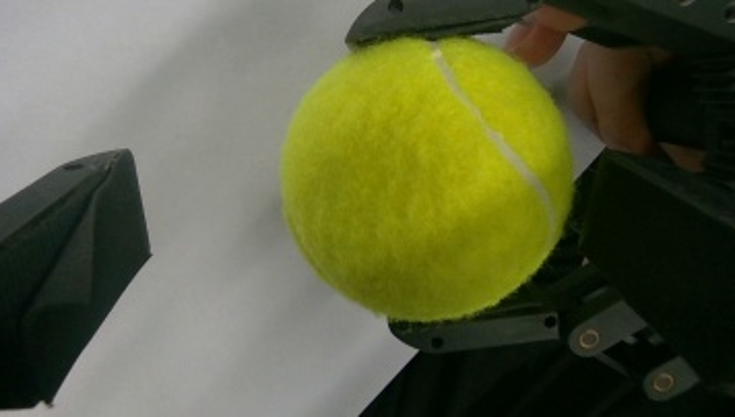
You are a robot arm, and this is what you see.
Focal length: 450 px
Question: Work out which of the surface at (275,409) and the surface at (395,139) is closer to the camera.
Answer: surface at (395,139)

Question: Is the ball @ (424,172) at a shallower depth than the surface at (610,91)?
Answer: Yep.

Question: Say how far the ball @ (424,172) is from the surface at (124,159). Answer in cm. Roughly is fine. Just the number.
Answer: 6

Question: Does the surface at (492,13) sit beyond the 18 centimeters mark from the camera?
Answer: Nope.

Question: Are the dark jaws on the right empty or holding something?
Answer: Holding something

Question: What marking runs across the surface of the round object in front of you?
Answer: A thin, curved white line runs across its fuzzy surface.

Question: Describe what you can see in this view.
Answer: A bright yellow-green tennis ball is held between dark gripper fingers with visible metal pins at the joints. Part of a person's hand shows at the upper right, and a dark angular piece juts in from the left. The background is mostly a plain, pale surface, with a black area at the bottom right.

